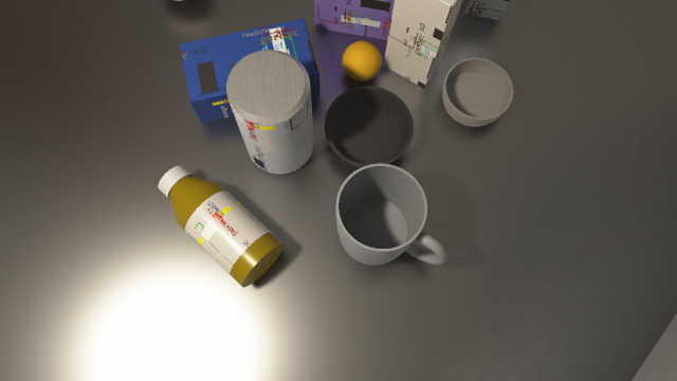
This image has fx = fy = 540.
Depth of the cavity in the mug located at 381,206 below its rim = 7.7 cm
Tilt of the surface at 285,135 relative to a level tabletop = 90 deg
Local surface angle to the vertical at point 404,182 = 1 deg
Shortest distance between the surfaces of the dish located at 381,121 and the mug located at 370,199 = 1.9 cm
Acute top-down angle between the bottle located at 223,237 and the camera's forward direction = 50 deg
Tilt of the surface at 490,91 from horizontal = 0 deg
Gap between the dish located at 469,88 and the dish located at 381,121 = 4.1 cm
